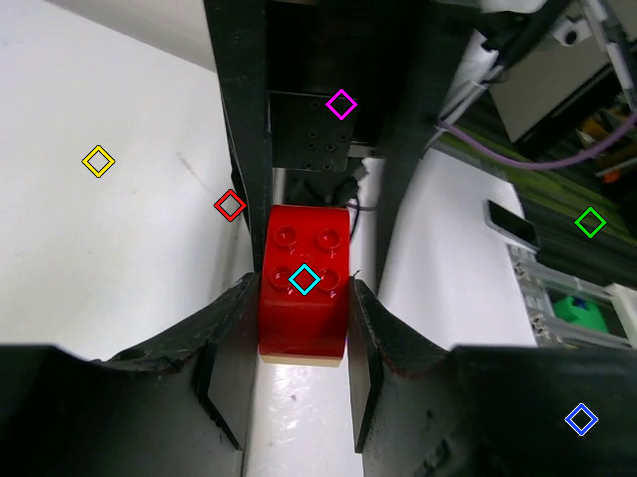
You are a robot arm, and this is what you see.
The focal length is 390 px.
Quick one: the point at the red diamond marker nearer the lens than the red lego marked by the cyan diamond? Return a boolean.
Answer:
false
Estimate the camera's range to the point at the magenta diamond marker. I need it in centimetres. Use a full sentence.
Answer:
Relative to the camera, the point at the magenta diamond marker sits at a depth of 17.3 cm.
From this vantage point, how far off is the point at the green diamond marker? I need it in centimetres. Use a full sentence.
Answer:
The camera sees the point at the green diamond marker at a depth of 321.0 cm.
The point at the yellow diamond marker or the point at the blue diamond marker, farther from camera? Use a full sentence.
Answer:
In this photo, of the point at the yellow diamond marker and the point at the blue diamond marker, the more distant one is the point at the yellow diamond marker.
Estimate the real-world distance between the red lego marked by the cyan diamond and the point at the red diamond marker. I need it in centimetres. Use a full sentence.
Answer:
The straight-line distance between the red lego marked by the cyan diamond and the point at the red diamond marker is 42.6 cm.
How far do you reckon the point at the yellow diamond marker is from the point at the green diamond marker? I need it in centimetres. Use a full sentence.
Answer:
The distance from the point at the yellow diamond marker to the point at the green diamond marker is 372.2 cm.
